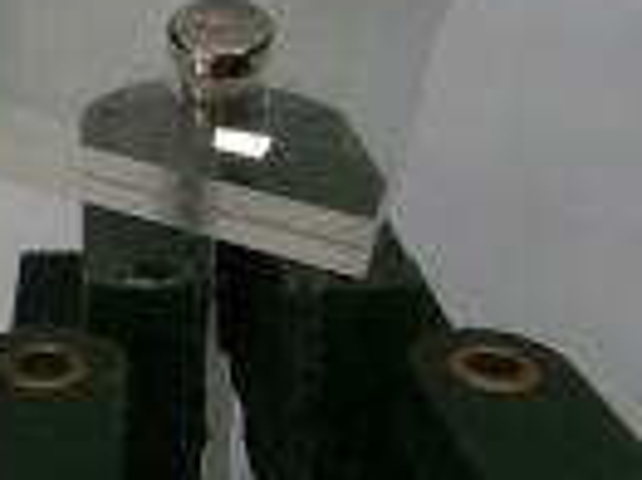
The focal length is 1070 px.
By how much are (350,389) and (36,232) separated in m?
0.08

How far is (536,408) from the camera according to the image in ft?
0.23

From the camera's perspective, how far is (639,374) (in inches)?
5.43

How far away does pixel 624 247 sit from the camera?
14.7 centimetres

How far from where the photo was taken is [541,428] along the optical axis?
6.8cm

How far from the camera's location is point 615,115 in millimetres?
157

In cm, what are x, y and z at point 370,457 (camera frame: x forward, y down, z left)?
(8.0, 1.5, -0.3)

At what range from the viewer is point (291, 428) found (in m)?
0.08

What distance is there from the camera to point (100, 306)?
7.7 centimetres

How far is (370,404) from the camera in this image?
7.9 cm

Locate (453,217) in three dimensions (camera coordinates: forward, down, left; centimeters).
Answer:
(14.8, -0.3, -1.7)

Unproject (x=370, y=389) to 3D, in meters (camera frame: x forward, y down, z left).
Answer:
(0.078, 0.010, -0.003)

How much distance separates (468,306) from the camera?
0.14m

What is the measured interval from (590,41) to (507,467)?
11.2 cm
